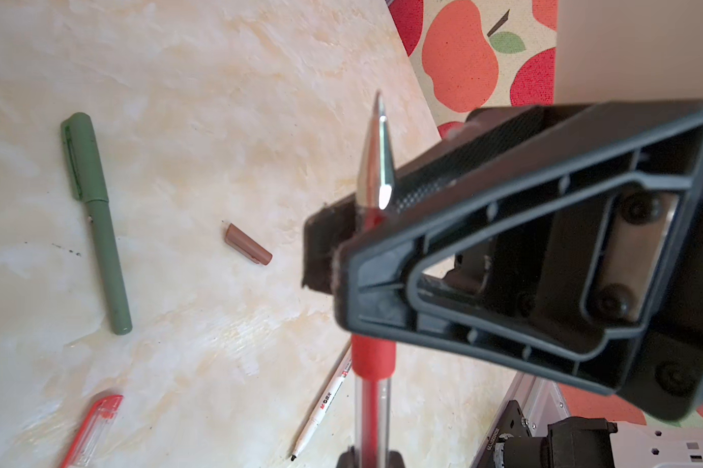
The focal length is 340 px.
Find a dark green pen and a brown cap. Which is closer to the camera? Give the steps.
Dark green pen: pixel (77, 125), depth ~ 22.0 cm
Brown cap: pixel (237, 238), depth ~ 28.0 cm
Compare the depths: 22.0 < 28.0
Answer: dark green pen
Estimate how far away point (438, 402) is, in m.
0.42
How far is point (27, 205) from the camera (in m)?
0.20
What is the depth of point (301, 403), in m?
0.29
